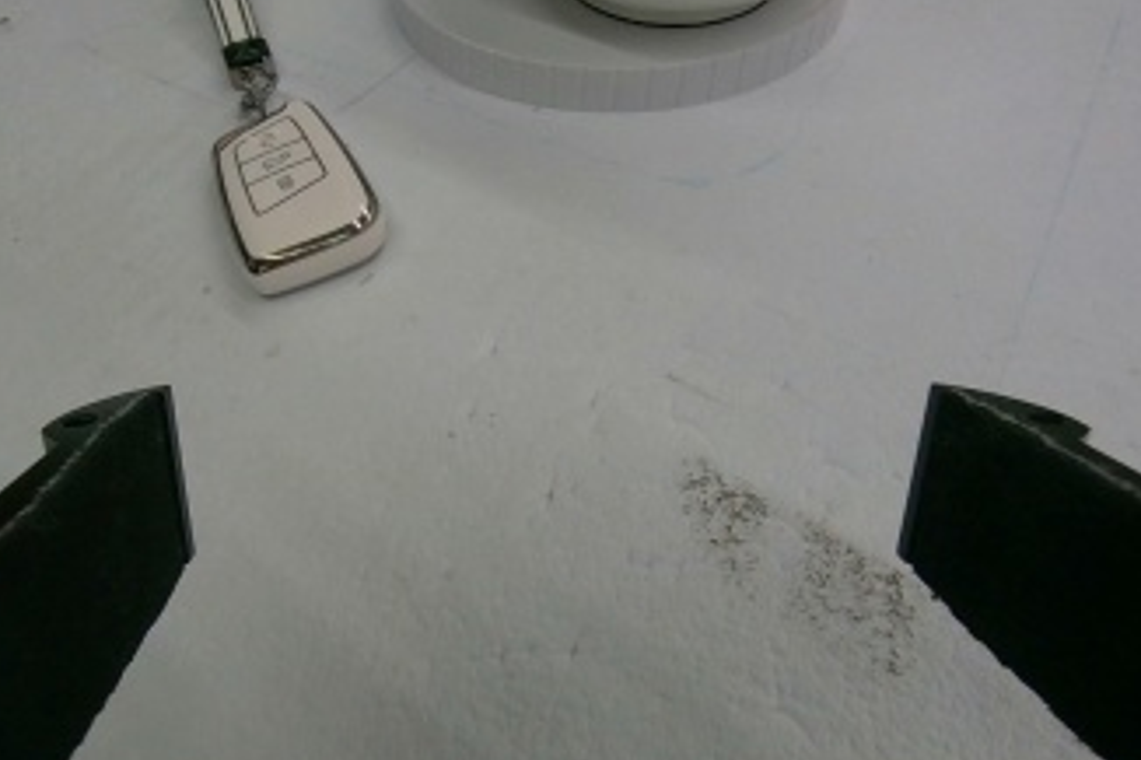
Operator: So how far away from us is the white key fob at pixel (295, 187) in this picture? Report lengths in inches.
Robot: 8.1 in.
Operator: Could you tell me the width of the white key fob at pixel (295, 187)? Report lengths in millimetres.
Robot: Roughly 36 mm.
